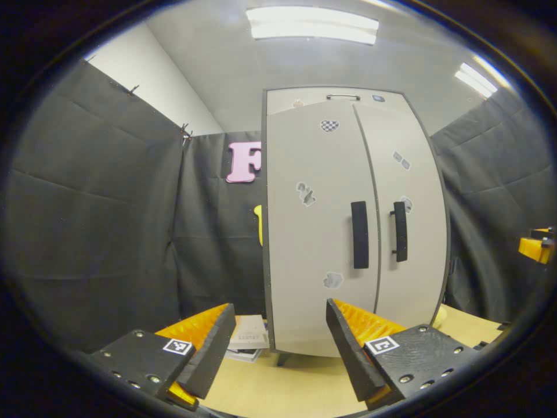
1. The shoe cabinet at (351,220) is how far from the camera?
About 35 cm
2. What distance separates point (383,116) from the camera?
About 38 cm
3. Find the distance between point (165,255) and the camera.
About 88 cm
4. Of point (419,206) and point (160,233), which one is farther from the camera?
Point (160,233)
5. What depth would a depth sensor at the camera report for point (388,260)?
About 31 cm
6. Depth reading at point (318,259)?
About 37 cm
7. Please estimate how far the shoe cabinet at (351,220) lies from point (419,206).
About 17 cm
8. Point (245,329) — depth?
About 59 cm
